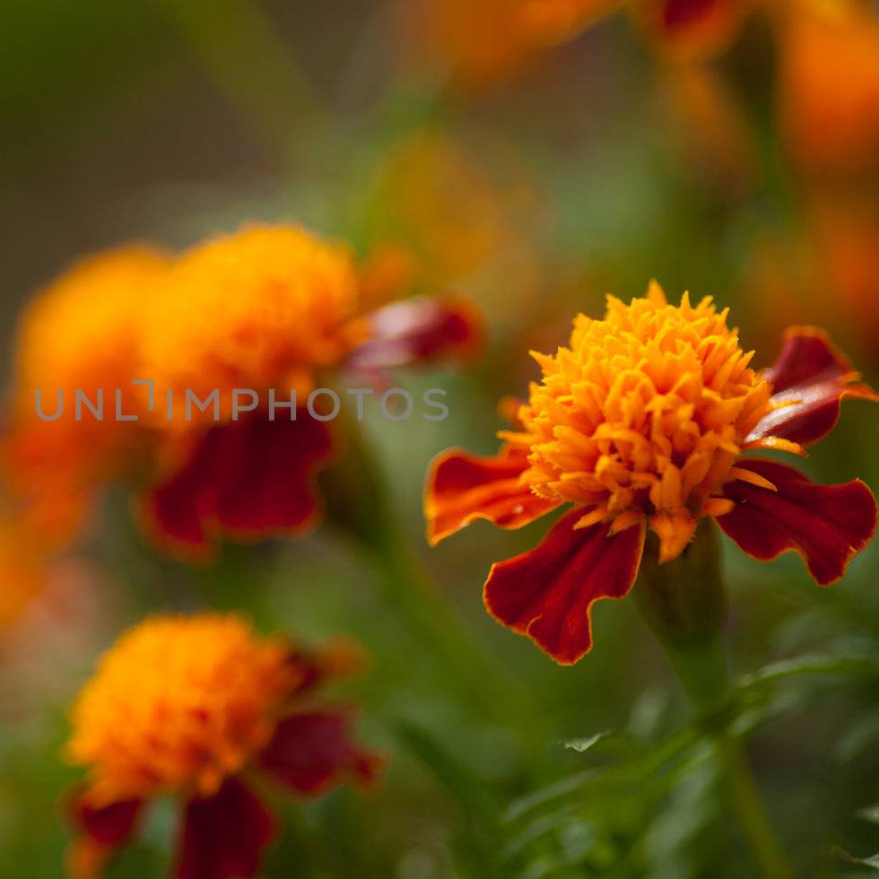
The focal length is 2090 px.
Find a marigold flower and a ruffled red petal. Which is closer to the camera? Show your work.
Marigold flower: at (652, 463), depth ≈ 17.3 cm
Ruffled red petal: at (243, 483), depth ≈ 20.5 cm
Depths: 17.3 < 20.5
Closer: marigold flower
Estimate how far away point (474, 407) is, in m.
0.30
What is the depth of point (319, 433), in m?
0.21
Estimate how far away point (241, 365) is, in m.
0.21
